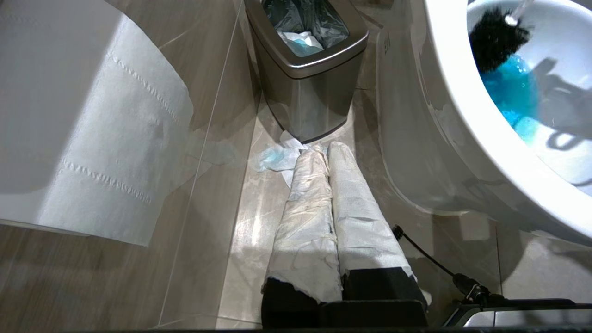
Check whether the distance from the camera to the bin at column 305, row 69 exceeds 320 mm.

Yes

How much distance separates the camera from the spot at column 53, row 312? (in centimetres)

Roughly 22.1 cm

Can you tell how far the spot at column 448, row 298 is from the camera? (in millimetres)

Roughly 633 mm

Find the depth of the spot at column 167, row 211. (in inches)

Roughly 14.6 in

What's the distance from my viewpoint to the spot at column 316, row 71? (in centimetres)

Roughly 52.4 cm

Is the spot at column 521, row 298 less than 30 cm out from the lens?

No

